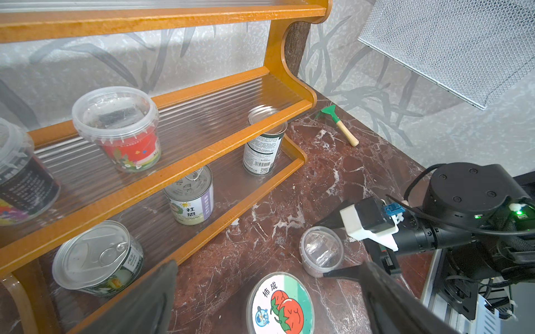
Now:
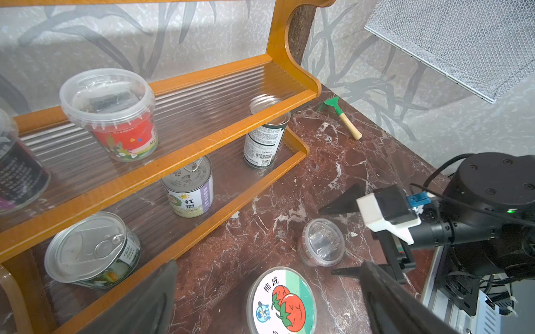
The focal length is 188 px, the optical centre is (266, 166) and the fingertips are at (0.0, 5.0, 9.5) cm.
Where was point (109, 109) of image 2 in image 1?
[116, 124]
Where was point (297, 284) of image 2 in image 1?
[296, 289]
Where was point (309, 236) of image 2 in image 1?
[306, 243]
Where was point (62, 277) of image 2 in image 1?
[69, 284]
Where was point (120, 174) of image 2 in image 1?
[125, 185]
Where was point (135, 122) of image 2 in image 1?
[140, 136]
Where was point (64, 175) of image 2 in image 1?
[73, 186]
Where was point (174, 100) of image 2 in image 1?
[176, 112]
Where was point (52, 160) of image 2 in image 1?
[61, 172]
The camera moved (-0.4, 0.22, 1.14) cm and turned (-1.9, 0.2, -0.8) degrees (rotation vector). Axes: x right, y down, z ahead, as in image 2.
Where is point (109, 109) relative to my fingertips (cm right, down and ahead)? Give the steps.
Match in image 1: (116, 124)
Lens distortion: small
With the camera's turn undone = (116, 124) rotated by (1.9, -0.2, 0.8) degrees = (114, 115)
Disparity in y = 115 − 109 = 6 px, too small to triangulate
Estimated depth ≈ 16.7 cm
Right of the camera ≈ -14.0 cm
Down from the camera ≈ -4.8 cm
From the fingertips = (right, down, depth) − fingertips = (-14.0, -4.8, 16.7) − (0.0, 5.0, 9.5) = (-14.0, -9.8, 7.2) cm
If I closed now, would that point be between the fingertips? no
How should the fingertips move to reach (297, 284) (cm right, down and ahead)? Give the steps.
Match in image 1: (296, 289)
Lens distortion: small
With the camera's turn undone = (296, 289) rotated by (1.9, -0.2, 0.8) degrees = (293, 281)
Disparity in x = 293 − 297 = -4 px, too small to triangulate
Estimated depth ≈ 23.7 cm
Right of the camera ≈ 4.0 cm
Down from the camera ≈ 14.0 cm
From the fingertips = (right, down, depth) − fingertips = (4.0, 14.0, 23.7) − (0.0, 5.0, 9.5) = (4.0, 9.0, 14.2) cm
If I closed now, would that point be between the fingertips? no
